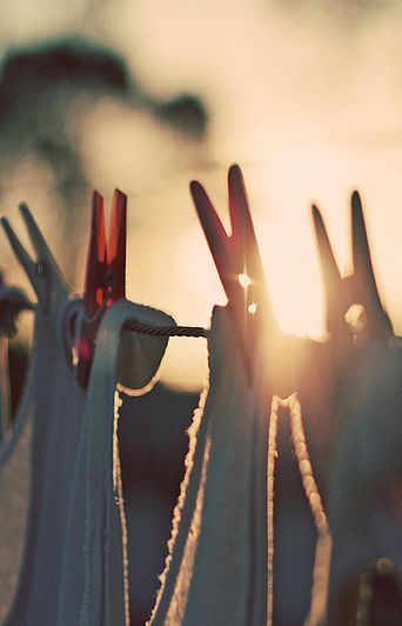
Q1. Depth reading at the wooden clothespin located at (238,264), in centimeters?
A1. 49.2

